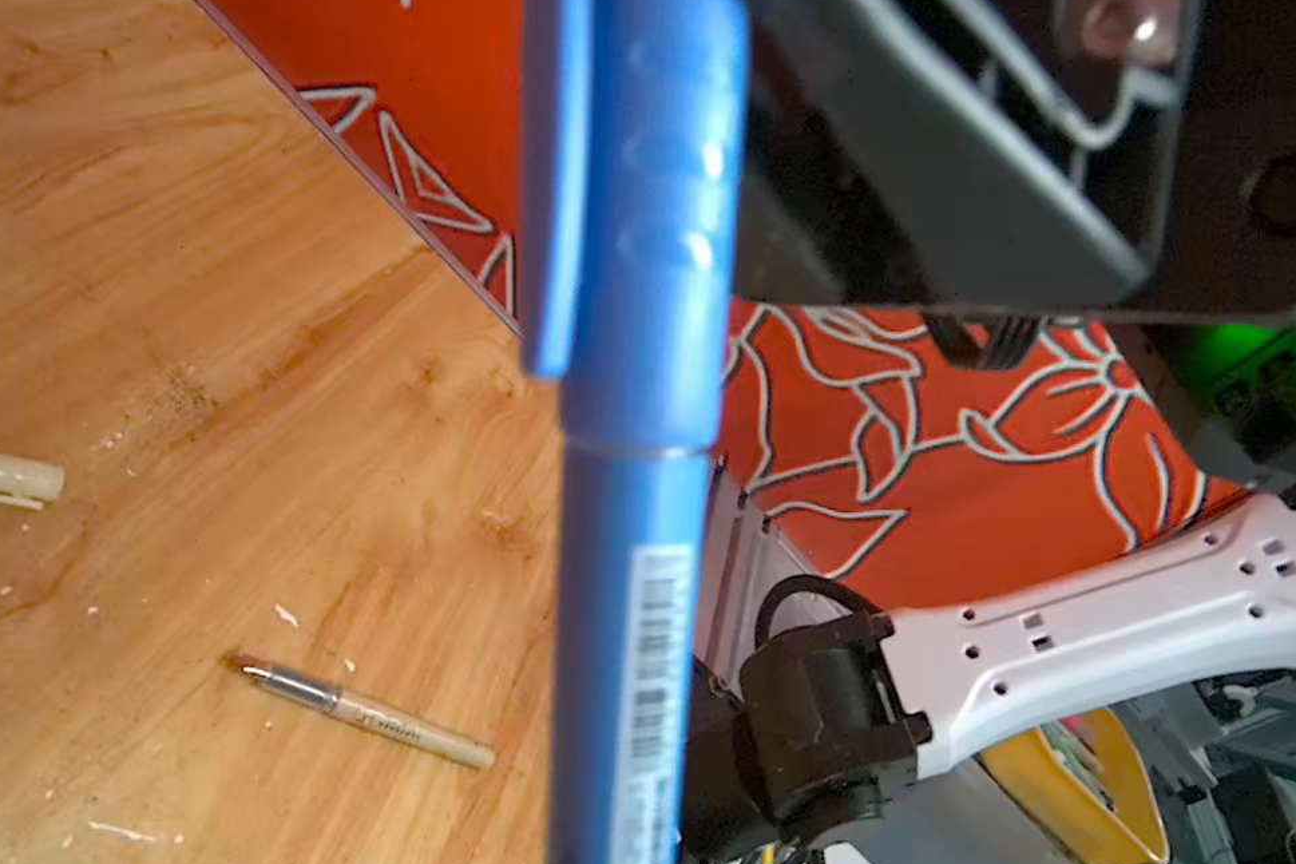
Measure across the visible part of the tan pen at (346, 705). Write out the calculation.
Actual size ≈ 12.3 cm
Edges: (227, 659), (492, 763)
Apparent size = √((492 − 227)² + (763 − 659)²) = 285 px
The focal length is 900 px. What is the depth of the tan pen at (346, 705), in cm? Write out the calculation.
Distance from the camera = focal length × actual size ÷ apparent size = 900 × 12.3 ÷ 285 = 38.8 cm
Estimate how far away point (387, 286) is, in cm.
54.7
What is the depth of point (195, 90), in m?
0.514
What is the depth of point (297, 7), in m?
0.632
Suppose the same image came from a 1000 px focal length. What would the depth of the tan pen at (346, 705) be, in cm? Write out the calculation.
Distance from the camera = focal length × actual size ÷ apparent size = 1000 × 12.3 ÷ 285 = 43.2 cm
